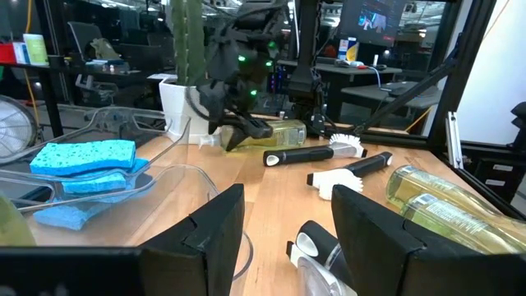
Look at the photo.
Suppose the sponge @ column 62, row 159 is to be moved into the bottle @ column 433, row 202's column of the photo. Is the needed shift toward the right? Yes
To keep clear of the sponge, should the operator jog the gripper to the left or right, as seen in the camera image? Right
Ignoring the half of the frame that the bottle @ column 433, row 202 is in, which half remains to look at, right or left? Left
